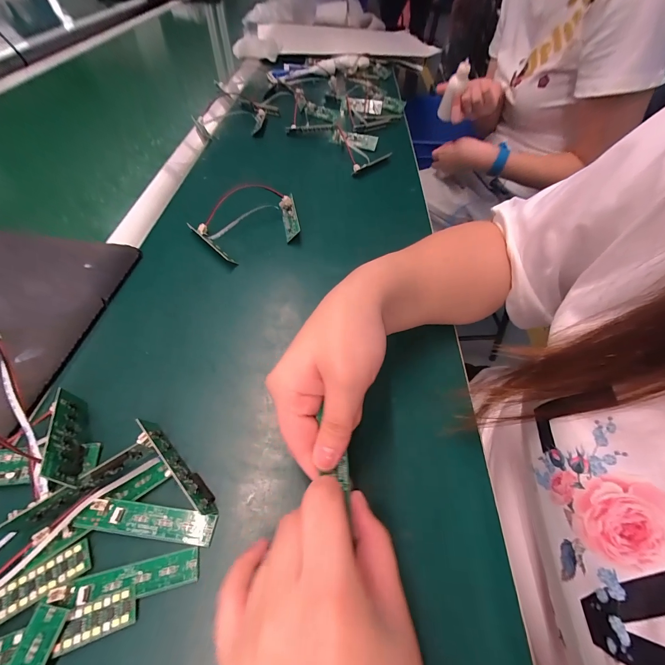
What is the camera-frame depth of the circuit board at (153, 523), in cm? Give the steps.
Edges: (81, 512), (213, 531)
True size across the line of sight ~ 8.4 cm
Size in pixels = sqrt((213 - 81)**2 + (531 - 512)**2) = 133 px
Focal length ~ 300 px
Depth = focal length * true size / size in pixels = 300 * 8.4 / 133 = 18.9 cm
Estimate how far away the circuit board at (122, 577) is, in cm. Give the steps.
Edges: (46, 601), (199, 559)
True size across the line of sight ~ 9.2 cm
Size in pixels = sqrt((199 - 46)**2 + (601 - 559)**2) = 159 px
Depth = focal length * true size / size in pixels = 300 * 9.2 / 159 = 17.4 cm
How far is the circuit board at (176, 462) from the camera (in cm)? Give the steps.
Edges: (148, 421), (213, 514)
True size across the line of sight ~ 7.8 cm
Size in pixels = sqrt((213 - 148)**2 + (514 - 421)**2) = 113 px
Depth = focal length * true size / size in pixels = 300 * 7.8 / 113 = 20.7 cm
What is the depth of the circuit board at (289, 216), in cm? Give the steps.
Edges: (284, 195), (293, 239)
True size across the line of sight ~ 5.6 cm
Size in pixels = sqrt((293 - 284)**2 + (239 - 195)**2) = 45 px
Depth = focal length * true size / size in pixels = 300 * 5.6 / 45 = 37.3 cm
